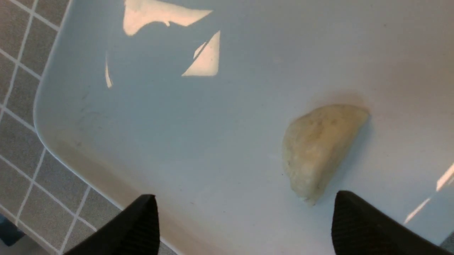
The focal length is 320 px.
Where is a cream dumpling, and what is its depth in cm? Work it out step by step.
Location: (321, 148)
Endpoints: (291, 184), (339, 104)
Size in the image = sqrt((339 - 291)^2 + (184 - 104)^2) = 93 px
Actual size ≈ 5.2 cm
Depth = focal length * actual size / size in the image = 320 * 5.2 / 93 = 17.9 cm
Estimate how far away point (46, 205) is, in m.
0.273
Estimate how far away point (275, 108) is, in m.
0.189
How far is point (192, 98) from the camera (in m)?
0.207
